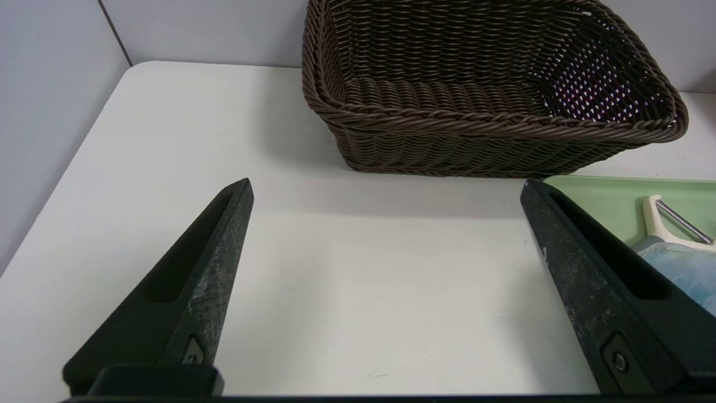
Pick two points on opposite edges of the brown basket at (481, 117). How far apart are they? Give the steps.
True span ~ 29.3 cm
Edges: (302, 89), (676, 89)
Span in the image = 676 - 302 = 374 px
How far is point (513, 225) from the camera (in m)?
0.321
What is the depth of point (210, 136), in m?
0.360
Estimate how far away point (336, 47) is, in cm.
36.7
